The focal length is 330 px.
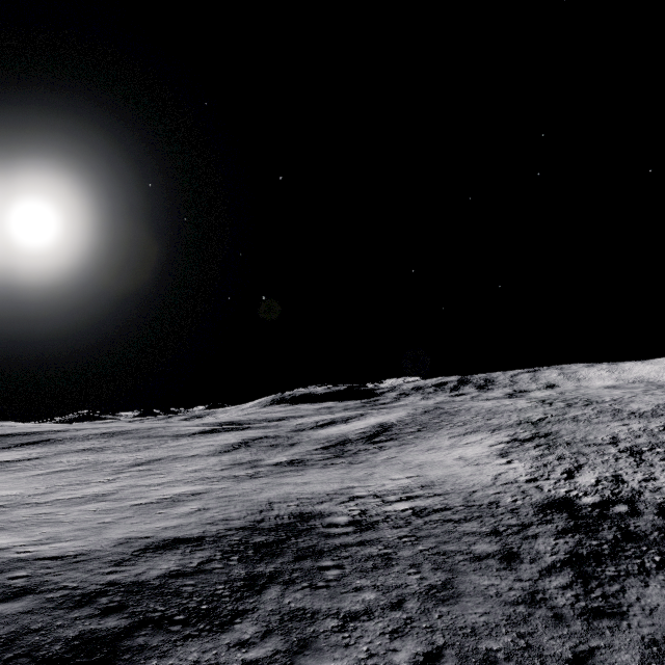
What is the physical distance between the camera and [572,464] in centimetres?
2306

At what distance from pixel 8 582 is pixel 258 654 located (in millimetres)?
8434

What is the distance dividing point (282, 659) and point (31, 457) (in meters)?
54.4

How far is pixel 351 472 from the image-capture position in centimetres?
2614

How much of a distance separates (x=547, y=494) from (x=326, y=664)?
52.6 feet

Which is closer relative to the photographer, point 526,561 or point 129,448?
point 526,561

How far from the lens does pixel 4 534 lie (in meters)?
14.0

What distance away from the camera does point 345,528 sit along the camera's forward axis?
14.9m

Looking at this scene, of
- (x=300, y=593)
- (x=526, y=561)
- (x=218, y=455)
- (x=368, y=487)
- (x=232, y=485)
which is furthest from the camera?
(x=218, y=455)

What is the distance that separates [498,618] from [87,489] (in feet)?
84.1

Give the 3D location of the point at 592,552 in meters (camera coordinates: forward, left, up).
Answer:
(12.09, -9.47, -7.99)

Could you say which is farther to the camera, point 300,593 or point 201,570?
point 201,570

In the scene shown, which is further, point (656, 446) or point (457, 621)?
point (656, 446)

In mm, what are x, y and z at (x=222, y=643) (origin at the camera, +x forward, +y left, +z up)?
(7887, 2600, -7381)

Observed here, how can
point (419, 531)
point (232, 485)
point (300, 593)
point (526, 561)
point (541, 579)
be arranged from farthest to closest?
point (232, 485)
point (419, 531)
point (526, 561)
point (541, 579)
point (300, 593)

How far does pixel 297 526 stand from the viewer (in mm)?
15211

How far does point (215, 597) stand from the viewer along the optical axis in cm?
972

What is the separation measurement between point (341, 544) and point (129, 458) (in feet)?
115

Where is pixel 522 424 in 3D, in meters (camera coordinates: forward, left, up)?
(40.66, -23.19, -11.24)

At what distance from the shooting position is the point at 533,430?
36938 millimetres

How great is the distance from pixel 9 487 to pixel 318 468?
75.9 feet

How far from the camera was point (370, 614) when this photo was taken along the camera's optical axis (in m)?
9.04

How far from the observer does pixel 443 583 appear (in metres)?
10.5
